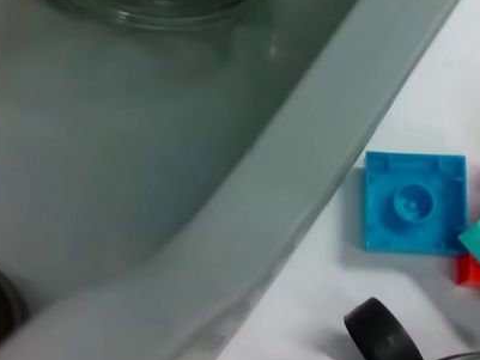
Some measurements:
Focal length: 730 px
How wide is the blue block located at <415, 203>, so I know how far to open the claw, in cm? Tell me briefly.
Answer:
Something like 3.2 cm.
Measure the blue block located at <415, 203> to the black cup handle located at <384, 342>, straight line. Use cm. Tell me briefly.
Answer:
Looks like 5.5 cm.
